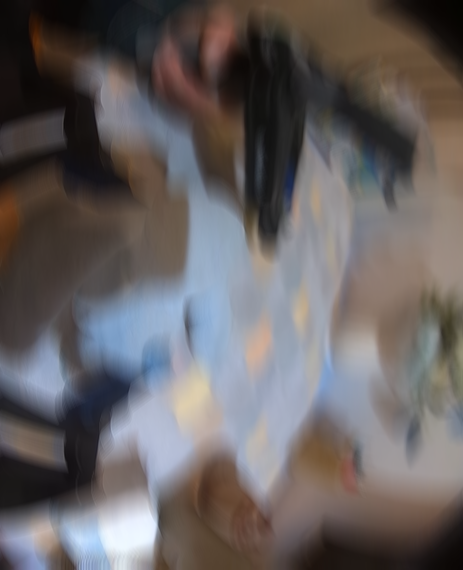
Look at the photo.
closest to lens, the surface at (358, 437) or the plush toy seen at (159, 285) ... the plush toy seen at (159, 285)
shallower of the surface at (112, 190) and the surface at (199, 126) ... the surface at (112, 190)
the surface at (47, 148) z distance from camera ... 0.044 m
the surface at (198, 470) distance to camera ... 0.179 m
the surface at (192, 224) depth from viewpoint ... 0.100 m
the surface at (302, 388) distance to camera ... 0.285 m
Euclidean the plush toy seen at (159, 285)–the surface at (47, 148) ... 0.074 m
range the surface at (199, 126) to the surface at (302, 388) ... 0.364 m
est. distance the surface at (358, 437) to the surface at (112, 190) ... 0.505 m
